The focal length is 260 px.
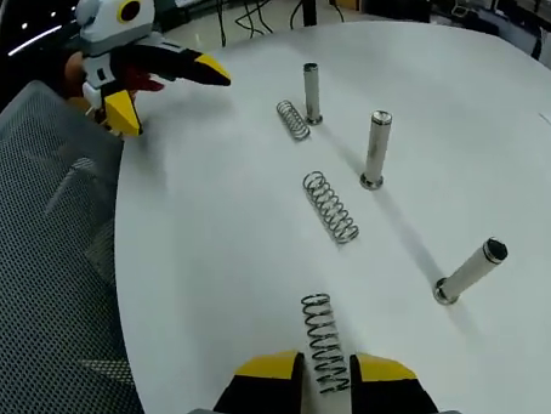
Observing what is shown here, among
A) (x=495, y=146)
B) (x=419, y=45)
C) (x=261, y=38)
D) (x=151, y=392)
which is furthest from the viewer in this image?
(x=261, y=38)

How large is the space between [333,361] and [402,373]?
0.048 meters

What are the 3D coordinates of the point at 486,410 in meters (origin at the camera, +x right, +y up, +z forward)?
(0.111, -0.109, 0.069)

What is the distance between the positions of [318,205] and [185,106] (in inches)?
9.34

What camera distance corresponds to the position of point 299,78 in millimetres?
292

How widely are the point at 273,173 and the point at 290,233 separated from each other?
0.056 m

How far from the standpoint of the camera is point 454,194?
0.514 feet

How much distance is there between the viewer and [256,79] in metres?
0.309

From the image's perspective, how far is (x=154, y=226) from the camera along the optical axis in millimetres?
187

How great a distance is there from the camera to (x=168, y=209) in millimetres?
195

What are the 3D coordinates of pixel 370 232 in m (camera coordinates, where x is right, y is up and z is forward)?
(0.059, -0.015, 0.151)

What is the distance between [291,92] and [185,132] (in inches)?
4.85

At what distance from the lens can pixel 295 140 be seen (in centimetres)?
21.5

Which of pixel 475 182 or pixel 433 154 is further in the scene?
pixel 433 154

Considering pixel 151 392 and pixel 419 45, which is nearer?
pixel 151 392

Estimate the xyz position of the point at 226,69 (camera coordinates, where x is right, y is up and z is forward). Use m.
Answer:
(-0.083, 0.214, 0.356)

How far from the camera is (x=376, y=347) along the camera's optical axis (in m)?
0.110

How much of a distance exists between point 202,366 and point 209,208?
10.9 cm

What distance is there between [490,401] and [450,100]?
1.001 ft

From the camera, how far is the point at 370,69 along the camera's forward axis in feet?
0.959

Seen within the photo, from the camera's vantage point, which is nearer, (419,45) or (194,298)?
(194,298)

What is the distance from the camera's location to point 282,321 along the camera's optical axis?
12.9 cm

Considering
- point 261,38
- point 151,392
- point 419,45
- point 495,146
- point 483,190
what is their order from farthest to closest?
point 261,38 → point 419,45 → point 495,146 → point 483,190 → point 151,392
